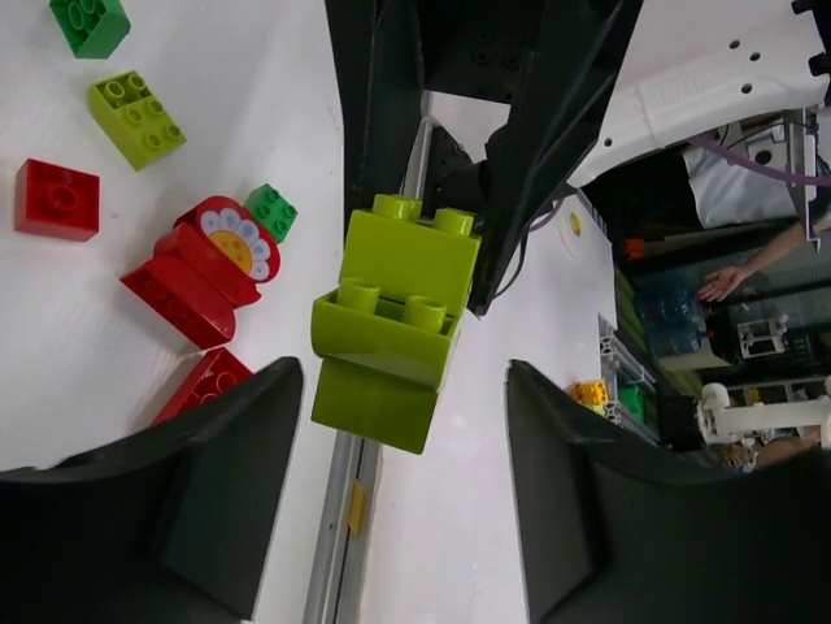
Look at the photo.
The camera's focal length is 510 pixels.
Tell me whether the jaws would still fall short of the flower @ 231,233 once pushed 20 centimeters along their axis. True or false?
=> false
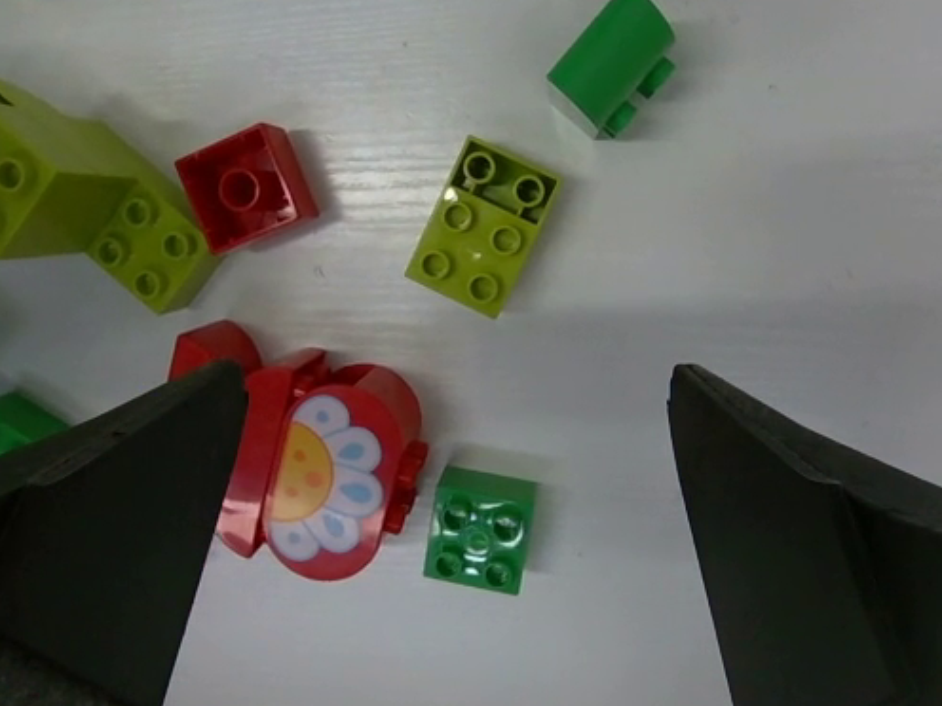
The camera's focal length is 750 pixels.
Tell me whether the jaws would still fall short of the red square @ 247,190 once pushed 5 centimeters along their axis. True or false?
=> true
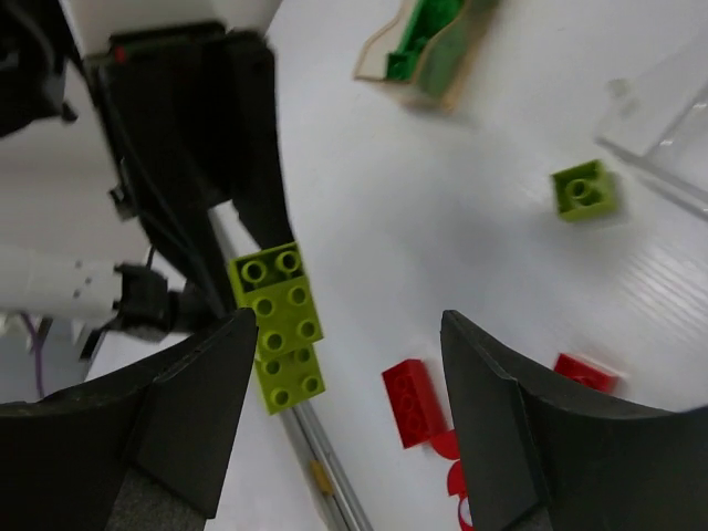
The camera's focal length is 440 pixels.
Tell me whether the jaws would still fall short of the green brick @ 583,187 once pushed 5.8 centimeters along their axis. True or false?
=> true
